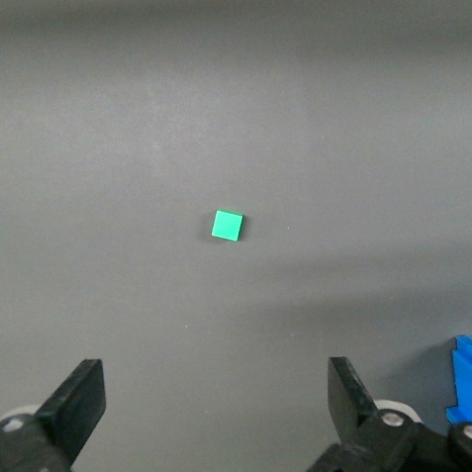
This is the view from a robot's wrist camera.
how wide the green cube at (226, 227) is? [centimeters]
A grasp on the green cube at (226, 227) requires a jaw opening of about 3.8 centimeters.
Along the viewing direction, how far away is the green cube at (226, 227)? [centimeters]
Relative to the camera, the green cube at (226, 227) sits at a depth of 54.2 centimeters.
